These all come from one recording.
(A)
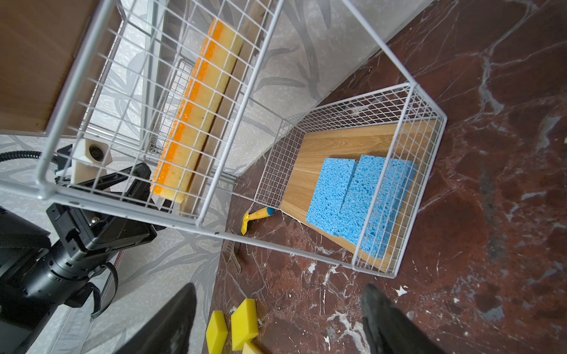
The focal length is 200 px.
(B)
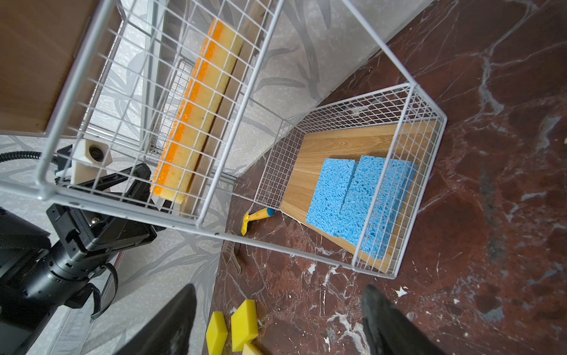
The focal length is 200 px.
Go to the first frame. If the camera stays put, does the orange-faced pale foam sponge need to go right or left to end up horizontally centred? right
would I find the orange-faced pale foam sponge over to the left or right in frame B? left
